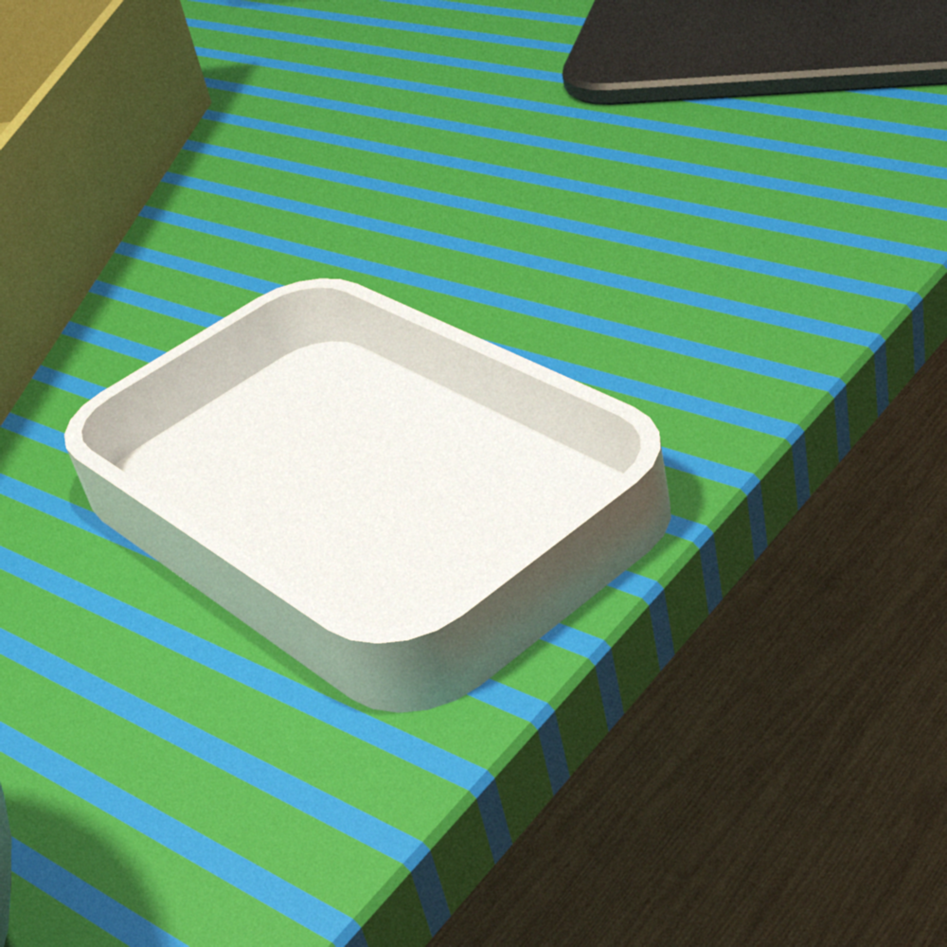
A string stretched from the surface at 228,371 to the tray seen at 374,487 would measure 9 cm.
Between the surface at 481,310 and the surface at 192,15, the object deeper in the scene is the surface at 192,15.
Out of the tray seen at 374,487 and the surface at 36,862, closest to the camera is the surface at 36,862.
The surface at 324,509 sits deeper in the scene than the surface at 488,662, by 7 cm.
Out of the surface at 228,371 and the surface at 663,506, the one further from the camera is the surface at 228,371.
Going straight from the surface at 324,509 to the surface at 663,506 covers 11 cm.
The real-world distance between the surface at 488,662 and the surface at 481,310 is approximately 19 cm.
